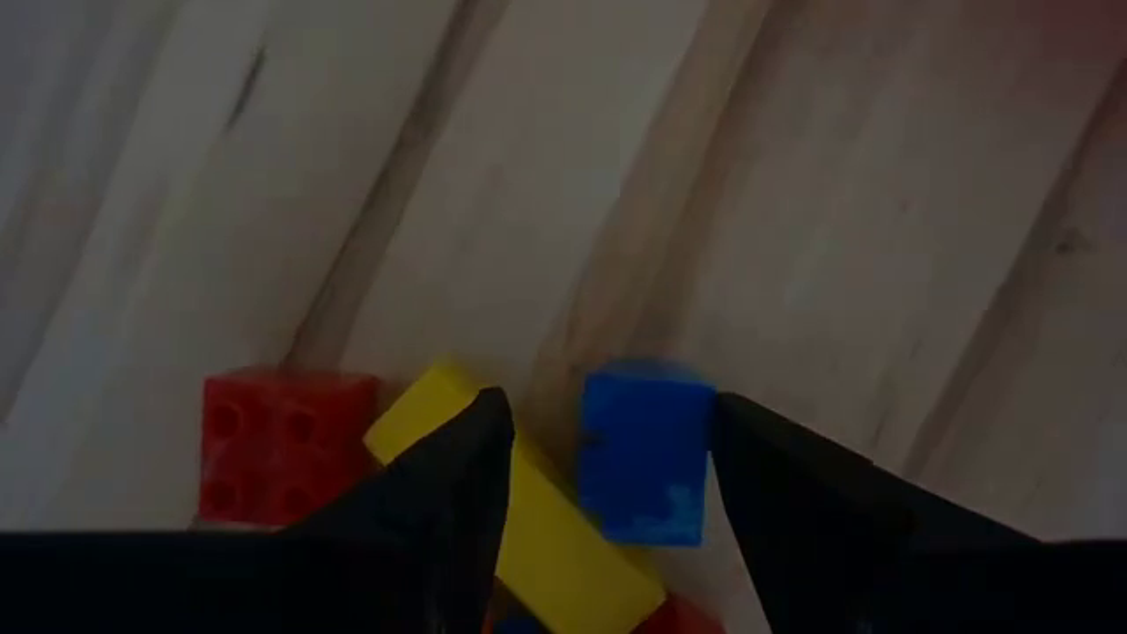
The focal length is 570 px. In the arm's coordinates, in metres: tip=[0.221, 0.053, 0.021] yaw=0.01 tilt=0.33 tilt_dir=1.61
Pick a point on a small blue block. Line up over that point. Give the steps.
Small blue block: at (647, 462)
Spot straight below the gripper: (620, 421)
Gap right in the picture: about 0.005 m
Gap up in the picture: about -0.007 m
Picture right, in the arm's axes = (cos(yaw), sin(yaw)) = (cos(0.01), sin(0.01)) = (1.000, 0.010)
Picture up, in the arm's axes = (-sin(yaw), cos(yaw)) = (-0.010, 1.000)
Move = gap right * picture right + gap up * picture up = 0.005 * (1.000, 0.010) + (-0.007) * (-0.010, 1.000) = (0.005, -0.007) m
Target = tip + move = (0.221, 0.053) + (0.005, -0.007) = (0.226, 0.046) m
Length of the move = sqrt(0.005^2 + (-0.007)^2) = 0.009 m
Lined up to begin with (within 0.02 m)? 0.009 < 0.02, so yes
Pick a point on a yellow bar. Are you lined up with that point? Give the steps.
Yellow bar: at (529, 527)
Spot straight below the gripper: (620, 421)
Gap right in the picture: about -0.018 m
Gap up in the picture: about -0.023 m
Picture right, in the arm's axes = (cos(yaw), sin(yaw)) = (cos(0.01), sin(0.01)) = (1.000, 0.010)
Picture up, in the arm's axes = (-sin(yaw), cos(yaw)) = (-0.010, 1.000)
Move = gap right * picture right + gap up * picture up = -0.018 * (1.000, 0.010) + (-0.023) * (-0.010, 1.000) = (-0.018, -0.023) m
Target = tip + move = (0.221, 0.053) + (-0.018, -0.023) = (0.203, 0.030) m
Length of the move = sqrt((-0.018)^2 + (-0.023)^2) = 0.029 m
Lined up (within 0.02 m)? 0.029 >= 0.02, so no
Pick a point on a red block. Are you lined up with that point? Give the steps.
Red block: at (282, 444)
Spot straight below the gripper: (620, 421)
Gap right in the picture: about -0.072 m
Gap up in the picture: about -0.007 m
Picture right, in the arm's axes = (cos(yaw), sin(yaw)) = (cos(0.01), sin(0.01)) = (1.000, 0.010)
Picture up, in the arm's axes = (-sin(yaw), cos(yaw)) = (-0.010, 1.000)
Move = gap right * picture right + gap up * picture up = -0.072 * (1.000, 0.010) + (-0.007) * (-0.010, 1.000) = (-0.072, -0.008) m
Target = tip + move = (0.221, 0.053) + (-0.072, -0.008) = (0.149, 0.045) m
Length of the move = sqrt((-0.072)^2 + (-0.008)^2) = 0.072 m
Lined up (within 0.02 m)? 0.072 >= 0.02, so no
